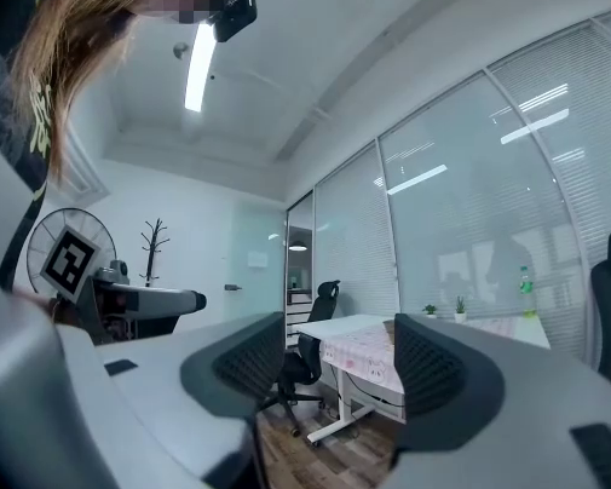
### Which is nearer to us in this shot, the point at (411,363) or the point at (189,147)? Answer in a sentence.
Comparing the point at (411,363) and the point at (189,147), the smaller distance from the camera belongs to the point at (411,363).

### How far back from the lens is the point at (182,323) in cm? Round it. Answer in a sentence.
The camera's distance to the point at (182,323) comes out to 204 cm.

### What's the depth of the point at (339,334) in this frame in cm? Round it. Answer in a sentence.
The point at (339,334) sits 87 cm from the camera.

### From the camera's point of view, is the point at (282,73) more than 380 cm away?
no

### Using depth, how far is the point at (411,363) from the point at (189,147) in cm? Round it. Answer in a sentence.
The actual distance between the point at (411,363) and the point at (189,147) is close to 353 cm.

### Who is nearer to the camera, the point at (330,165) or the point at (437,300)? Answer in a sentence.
Between the point at (437,300) and the point at (330,165), the nearer to the camera turns out to be the point at (437,300).

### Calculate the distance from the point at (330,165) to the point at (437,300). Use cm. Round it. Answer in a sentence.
The point at (330,165) and the point at (437,300) are 188 cm apart.

